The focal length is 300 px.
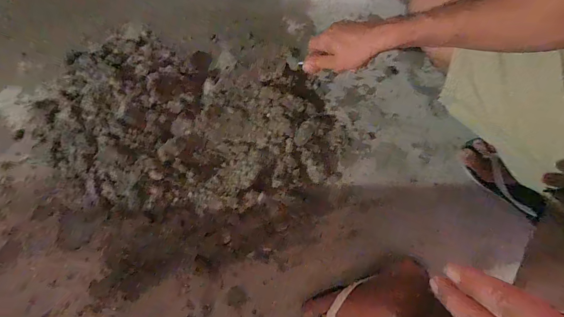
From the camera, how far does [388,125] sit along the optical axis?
2.267 feet

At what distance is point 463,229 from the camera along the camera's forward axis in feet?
2.09

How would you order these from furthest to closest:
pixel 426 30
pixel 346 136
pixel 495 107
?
pixel 346 136
pixel 495 107
pixel 426 30

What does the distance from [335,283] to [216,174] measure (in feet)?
1.08

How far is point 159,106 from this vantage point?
1.994 ft

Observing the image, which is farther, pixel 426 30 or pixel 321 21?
pixel 321 21

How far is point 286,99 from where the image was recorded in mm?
665

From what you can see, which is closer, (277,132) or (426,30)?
(426,30)

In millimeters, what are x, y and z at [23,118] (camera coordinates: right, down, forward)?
(-585, -90, 664)

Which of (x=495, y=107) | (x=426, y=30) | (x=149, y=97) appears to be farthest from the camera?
(x=149, y=97)

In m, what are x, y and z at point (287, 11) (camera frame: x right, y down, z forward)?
(0.013, -0.363, 0.730)

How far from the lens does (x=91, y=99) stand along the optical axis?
0.61 meters

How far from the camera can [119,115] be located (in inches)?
23.42

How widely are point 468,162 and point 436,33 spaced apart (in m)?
0.39

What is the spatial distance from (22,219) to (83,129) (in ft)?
0.80

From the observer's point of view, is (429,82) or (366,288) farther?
(429,82)

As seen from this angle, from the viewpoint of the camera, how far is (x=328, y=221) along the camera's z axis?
0.64 metres

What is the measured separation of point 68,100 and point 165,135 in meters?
0.24

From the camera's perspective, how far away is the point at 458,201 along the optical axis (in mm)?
651

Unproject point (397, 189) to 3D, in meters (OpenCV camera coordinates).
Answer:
(0.258, 0.069, 0.664)

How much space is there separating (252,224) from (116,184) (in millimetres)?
275

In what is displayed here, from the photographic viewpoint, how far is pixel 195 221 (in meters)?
0.59

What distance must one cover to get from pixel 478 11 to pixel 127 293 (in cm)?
75.5
